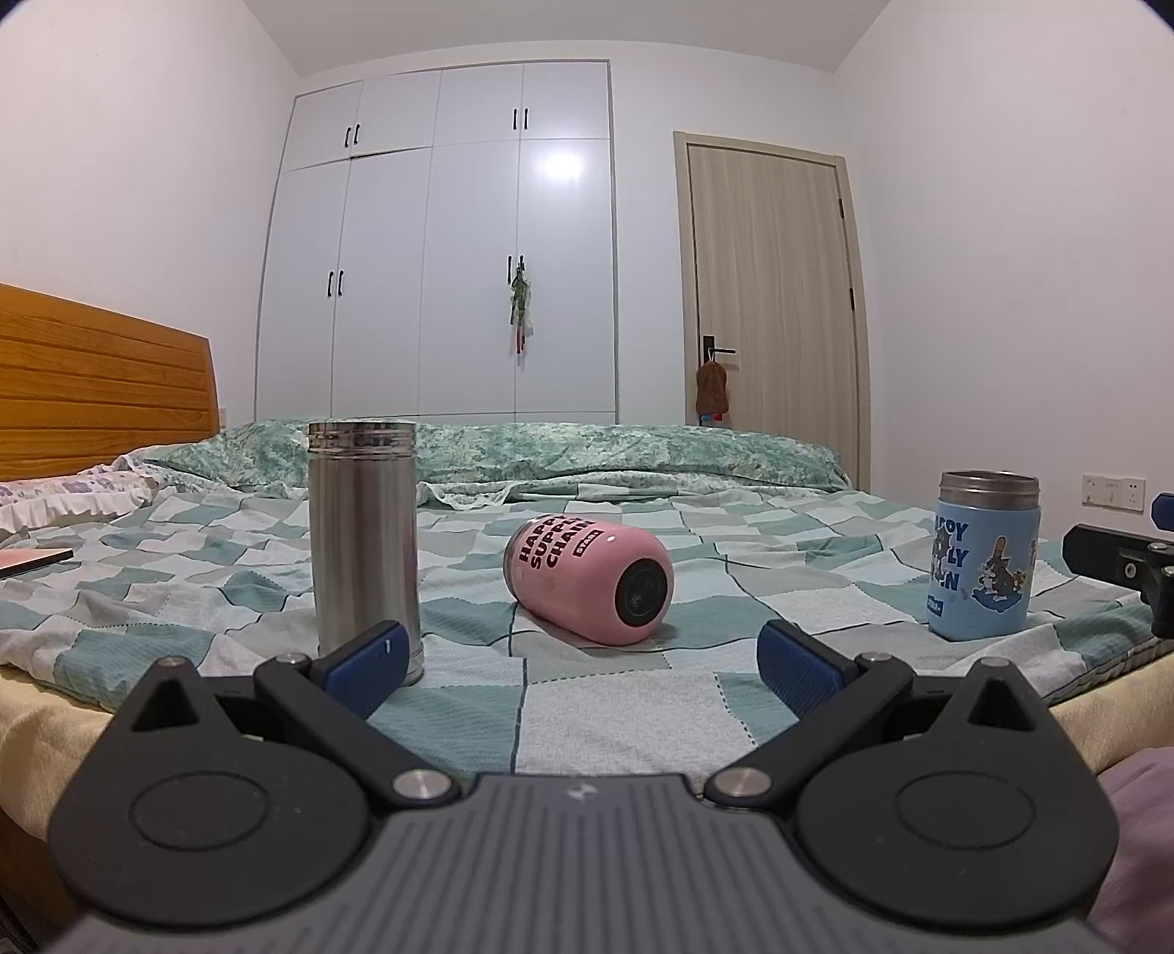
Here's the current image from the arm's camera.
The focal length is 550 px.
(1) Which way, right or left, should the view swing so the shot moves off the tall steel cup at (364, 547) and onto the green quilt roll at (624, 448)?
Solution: right
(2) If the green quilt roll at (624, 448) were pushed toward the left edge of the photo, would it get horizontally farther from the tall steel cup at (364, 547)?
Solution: no
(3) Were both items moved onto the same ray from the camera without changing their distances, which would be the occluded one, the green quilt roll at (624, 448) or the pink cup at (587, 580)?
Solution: the green quilt roll
